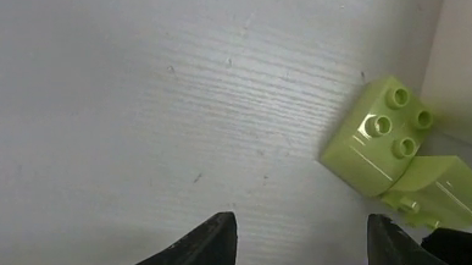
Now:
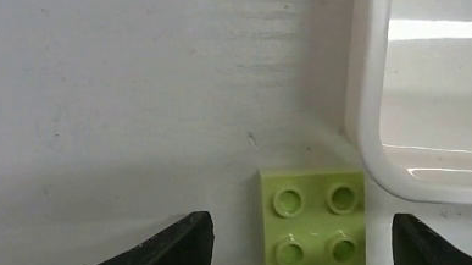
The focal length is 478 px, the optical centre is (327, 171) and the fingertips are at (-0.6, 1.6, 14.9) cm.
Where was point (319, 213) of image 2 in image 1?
[408, 123]
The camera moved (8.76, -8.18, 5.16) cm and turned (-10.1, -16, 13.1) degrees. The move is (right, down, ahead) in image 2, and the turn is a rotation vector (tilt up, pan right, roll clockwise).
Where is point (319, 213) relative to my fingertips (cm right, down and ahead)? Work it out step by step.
Same point in image 1: (408, 123)
Lens distortion: small
Corrected for the turn = (408, 123) rotated by (10.1, 16, -13.1) degrees = (536, -9)
Shift in y = -9 - 213 = -222 px
Pixels from centre = -9 - 171 = -180 px
Depth = (focal length * move down - pixels from centre * move ahead) / shift = (478 * (-8.18) - (-180) * 5.16) / (-222) = (-3910.04 - (-928.8)) / (-222) = -2981.24 / (-222) = 13.4 cm
Right of the camera = (x - centre x) * depth / focal length = (319 - 327) * 13.4 / 478 = -0.2 cm
Down from the camera = (y - centre y) * depth / focal length = (213 - 171) * 13.4 / 478 = 1.2 cm
Offset = (right, down, depth) - fingertips = (-0.2, 1.2, 13.4) - (-0.6, 1.6, 14.9) = (0.4, -0.4, -1.5) cm
Between the fingers? maybe
